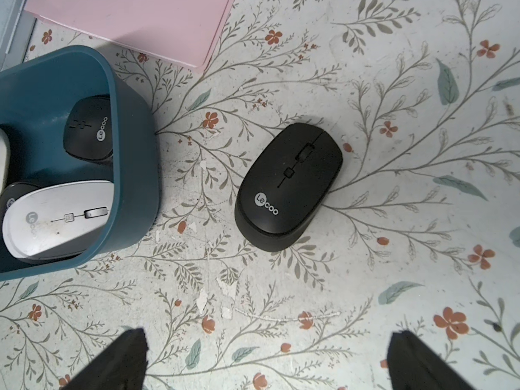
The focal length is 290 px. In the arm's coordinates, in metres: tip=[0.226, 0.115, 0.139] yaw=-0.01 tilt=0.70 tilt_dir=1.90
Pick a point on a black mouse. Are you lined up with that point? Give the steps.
Black mouse: at (287, 187)
Going straight down, the gripper lands at: (317, 286)
Error right in the picture ≈ -0.016 m
Error up in the picture ≈ 0.068 m
Picture right, in the arm's axes = (cos(yaw), sin(yaw)) = (cos(-0.01), sin(-0.01)) = (1.000, -0.010)
Picture up, in the arm's axes = (-sin(yaw), cos(yaw)) = (0.010, 1.000)
Move = error right · picture right + error up · picture up = -0.016 · (1.000, -0.010) + 0.068 · (0.010, 1.000) = (-0.015, 0.068) m
Goal = tip + move = (0.226, 0.115) + (-0.015, 0.068) = (0.211, 0.183) m
Distance to move = √((-0.015)² + 0.068²) = 0.070 m
Lined up (within 0.02 m)? 0.070 ≥ 0.02, so no
